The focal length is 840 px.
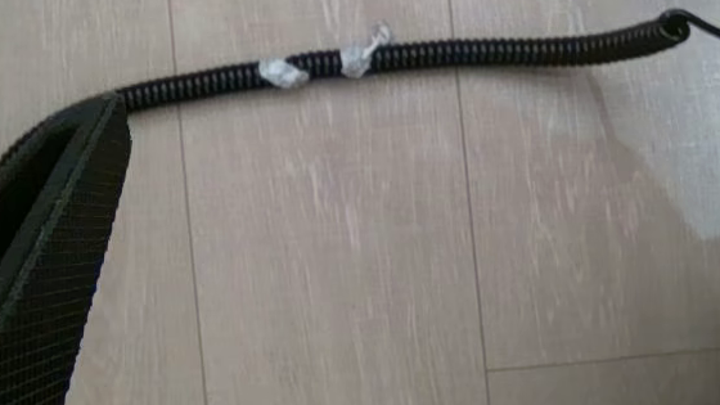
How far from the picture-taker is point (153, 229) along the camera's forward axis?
640 mm

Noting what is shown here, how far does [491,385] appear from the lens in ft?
2.058

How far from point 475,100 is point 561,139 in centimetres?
7.0

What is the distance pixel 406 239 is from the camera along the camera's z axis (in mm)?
628

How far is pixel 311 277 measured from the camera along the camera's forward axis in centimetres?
63.3

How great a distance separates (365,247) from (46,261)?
0.535 m

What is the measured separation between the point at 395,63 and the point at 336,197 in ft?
0.358

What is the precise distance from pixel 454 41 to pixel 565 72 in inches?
3.40

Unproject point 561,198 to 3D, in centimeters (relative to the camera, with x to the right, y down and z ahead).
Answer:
(15.0, -0.3, 62.0)

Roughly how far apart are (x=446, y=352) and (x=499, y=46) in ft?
0.753

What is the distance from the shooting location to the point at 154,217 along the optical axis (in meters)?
0.639

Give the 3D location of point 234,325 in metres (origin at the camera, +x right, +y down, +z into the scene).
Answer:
(-0.095, 0.092, 0.638)

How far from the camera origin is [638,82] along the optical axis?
0.614 meters

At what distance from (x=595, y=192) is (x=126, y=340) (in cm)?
37.1

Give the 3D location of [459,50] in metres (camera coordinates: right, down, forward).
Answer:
(0.073, -0.112, 0.607)

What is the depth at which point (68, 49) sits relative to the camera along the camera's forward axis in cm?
64.0

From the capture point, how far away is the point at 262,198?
0.634 m

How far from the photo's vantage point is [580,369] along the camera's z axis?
0.623 m
